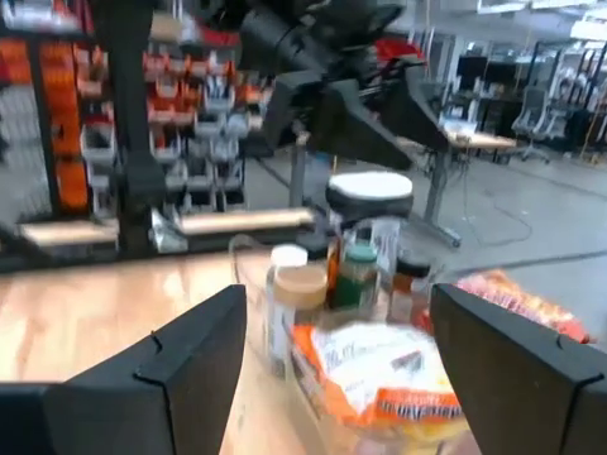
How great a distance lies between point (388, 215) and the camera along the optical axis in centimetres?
202.8

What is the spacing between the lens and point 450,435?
318 millimetres

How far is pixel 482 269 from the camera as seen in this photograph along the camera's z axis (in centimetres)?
258.1

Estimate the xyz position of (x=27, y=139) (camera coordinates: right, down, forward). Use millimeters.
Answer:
(-1555, -494, 2256)

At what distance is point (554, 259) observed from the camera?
2.819 m

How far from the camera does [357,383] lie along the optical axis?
31.3 cm

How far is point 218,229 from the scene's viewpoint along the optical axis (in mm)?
791

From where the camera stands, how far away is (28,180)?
2348 millimetres

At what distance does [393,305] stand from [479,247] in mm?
2647

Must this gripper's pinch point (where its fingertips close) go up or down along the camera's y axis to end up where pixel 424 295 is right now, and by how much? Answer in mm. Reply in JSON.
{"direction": "down", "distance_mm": 68}

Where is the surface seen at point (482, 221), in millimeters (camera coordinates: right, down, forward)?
(1476, -46, 3377)

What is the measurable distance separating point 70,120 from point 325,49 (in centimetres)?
232.7

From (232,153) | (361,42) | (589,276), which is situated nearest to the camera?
(361,42)

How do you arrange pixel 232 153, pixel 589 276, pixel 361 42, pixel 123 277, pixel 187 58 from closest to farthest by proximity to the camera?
pixel 361 42 → pixel 123 277 → pixel 187 58 → pixel 232 153 → pixel 589 276

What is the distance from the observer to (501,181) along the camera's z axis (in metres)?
4.610

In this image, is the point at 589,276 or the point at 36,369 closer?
the point at 36,369

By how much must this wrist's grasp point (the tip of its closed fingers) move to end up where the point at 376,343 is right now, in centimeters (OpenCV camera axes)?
(5.3, 8.0, 24.0)

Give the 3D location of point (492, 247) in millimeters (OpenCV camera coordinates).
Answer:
(1354, 141, 2930)

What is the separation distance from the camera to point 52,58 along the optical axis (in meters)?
2.079

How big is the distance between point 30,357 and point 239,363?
473 mm

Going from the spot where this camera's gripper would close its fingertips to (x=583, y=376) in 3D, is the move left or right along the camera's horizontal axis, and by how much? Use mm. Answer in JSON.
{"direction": "right", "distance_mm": 32}

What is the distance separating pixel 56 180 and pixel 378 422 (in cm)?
255.3

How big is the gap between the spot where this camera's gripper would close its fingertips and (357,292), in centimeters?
42.3

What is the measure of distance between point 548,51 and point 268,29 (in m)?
6.046

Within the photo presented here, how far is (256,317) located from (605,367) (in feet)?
1.586

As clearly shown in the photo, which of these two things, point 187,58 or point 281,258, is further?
point 187,58

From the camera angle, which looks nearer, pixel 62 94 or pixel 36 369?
pixel 36 369
